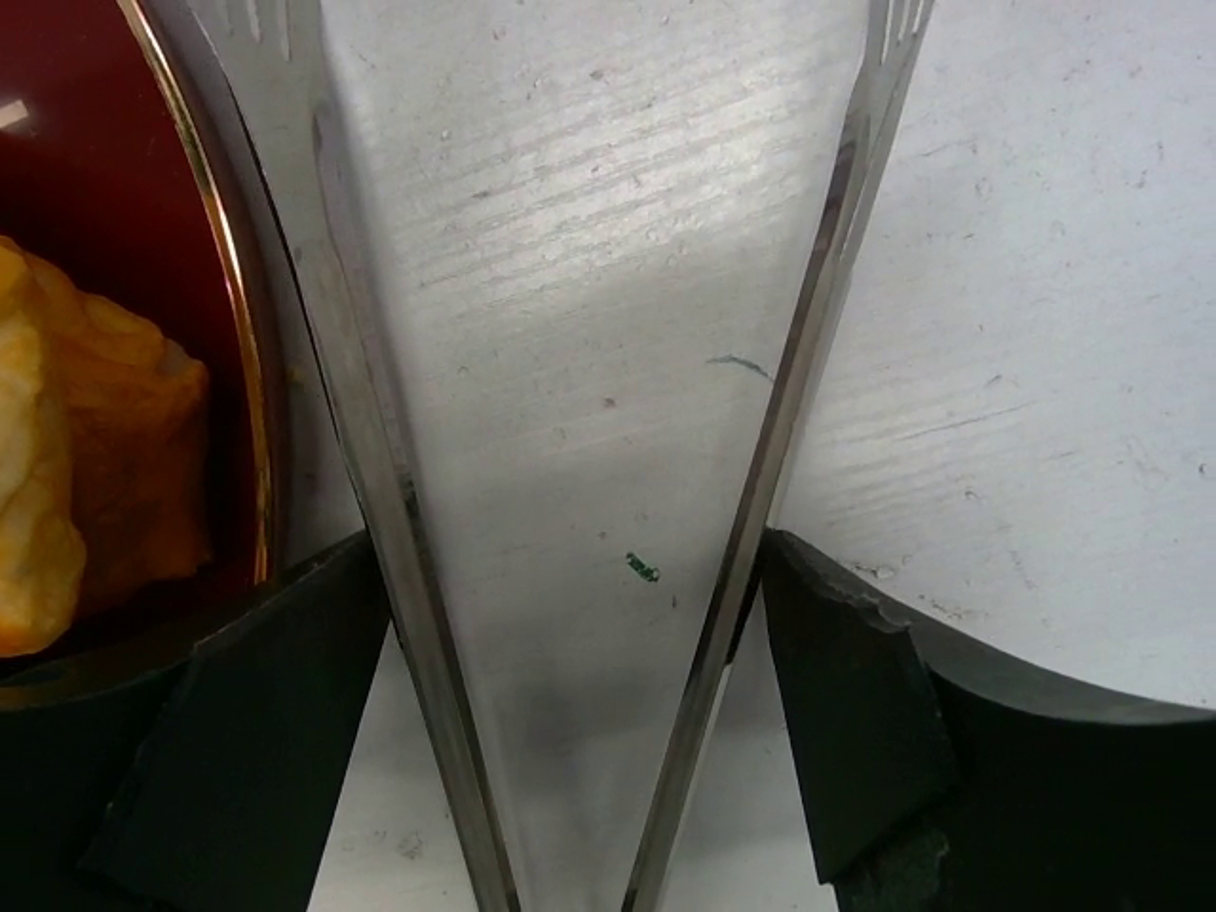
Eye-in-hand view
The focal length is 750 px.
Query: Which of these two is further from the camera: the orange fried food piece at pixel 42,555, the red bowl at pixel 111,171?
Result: red bowl
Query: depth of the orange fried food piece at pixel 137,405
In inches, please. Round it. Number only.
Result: 4
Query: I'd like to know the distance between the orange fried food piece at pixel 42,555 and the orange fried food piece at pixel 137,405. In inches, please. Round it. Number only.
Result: 1
